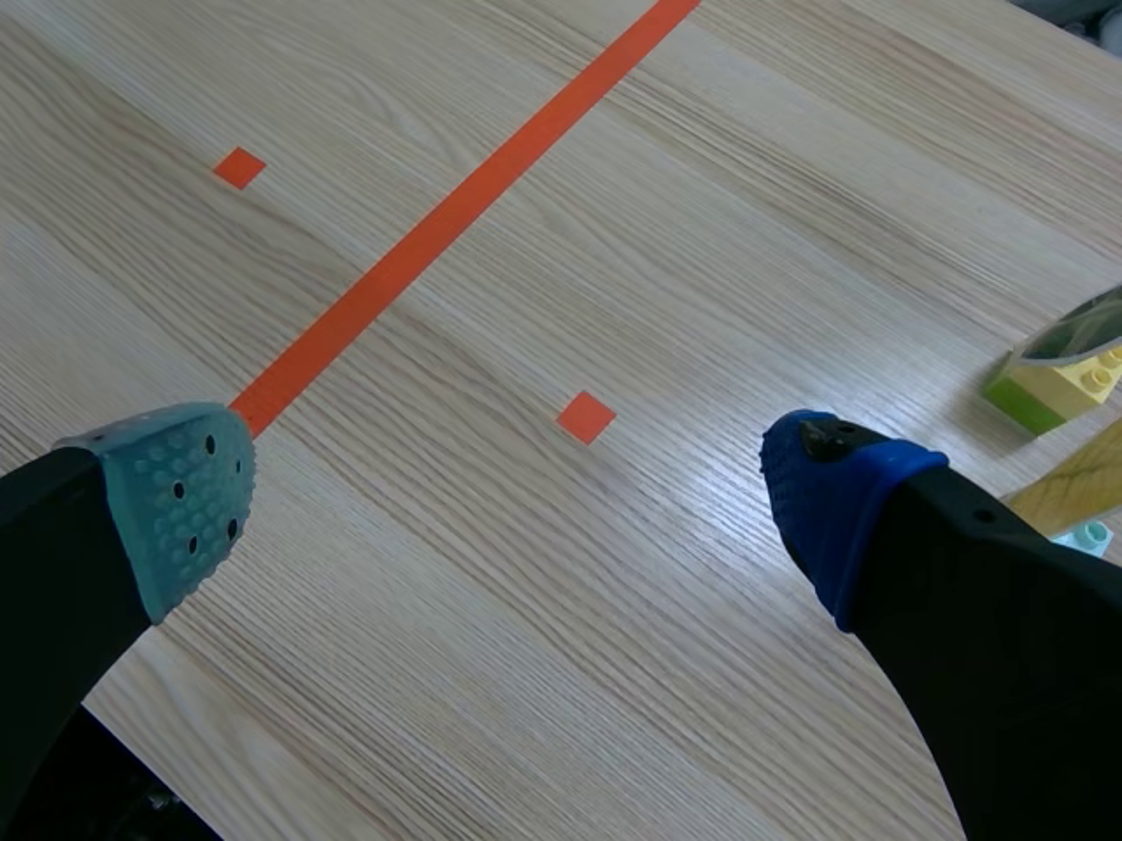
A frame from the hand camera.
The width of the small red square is 20 millimeters.
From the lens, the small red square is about 317 millimeters away.
